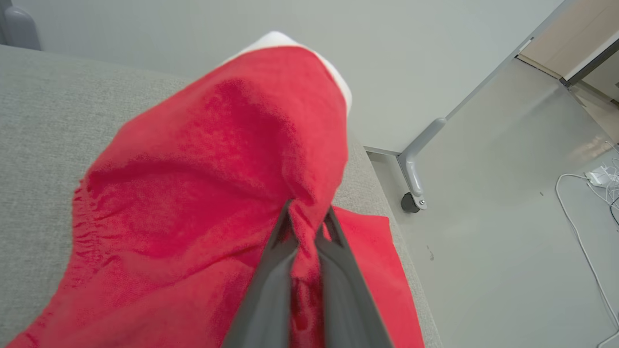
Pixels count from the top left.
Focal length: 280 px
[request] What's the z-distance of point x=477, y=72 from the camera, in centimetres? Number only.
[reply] 68.8
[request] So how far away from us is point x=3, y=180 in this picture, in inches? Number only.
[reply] 6.3
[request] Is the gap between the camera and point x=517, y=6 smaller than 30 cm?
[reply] no
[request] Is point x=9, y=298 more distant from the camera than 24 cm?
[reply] no
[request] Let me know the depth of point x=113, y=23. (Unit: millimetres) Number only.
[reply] 478
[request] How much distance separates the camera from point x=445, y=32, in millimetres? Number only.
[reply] 618
